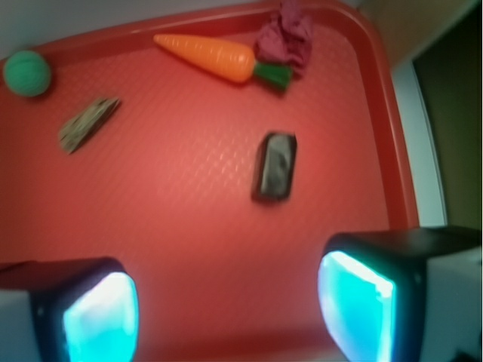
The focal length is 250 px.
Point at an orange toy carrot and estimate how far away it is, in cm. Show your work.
Pixel: (215, 56)
Edge pixels: (216, 73), (229, 41)
Apparent size = sqrt((229 - 216)^2 + (73 - 41)^2) = 35 px
Actual size ≈ 2.8 cm
Distance = focal length * actual size / apparent size = 250 * 2.8 / 35 = 20.0 cm
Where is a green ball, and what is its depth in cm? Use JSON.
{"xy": [27, 72], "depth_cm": 18.8}
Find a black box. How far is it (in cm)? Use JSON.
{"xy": [275, 166], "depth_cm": 17.1}
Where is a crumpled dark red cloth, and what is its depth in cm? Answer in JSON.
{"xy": [287, 38], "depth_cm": 18.8}
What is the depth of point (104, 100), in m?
0.208
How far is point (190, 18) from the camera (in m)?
0.205
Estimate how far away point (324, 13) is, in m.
0.210
